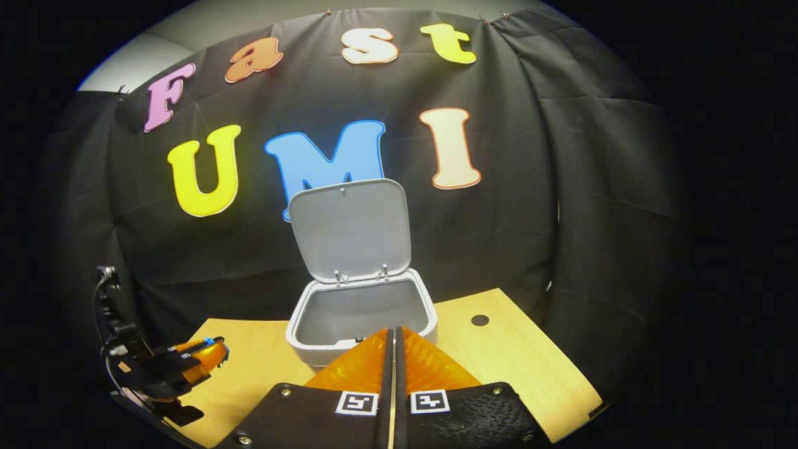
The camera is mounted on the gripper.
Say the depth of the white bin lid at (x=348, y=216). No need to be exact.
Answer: Approx. 0.36 m
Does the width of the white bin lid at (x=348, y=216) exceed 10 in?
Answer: Nope
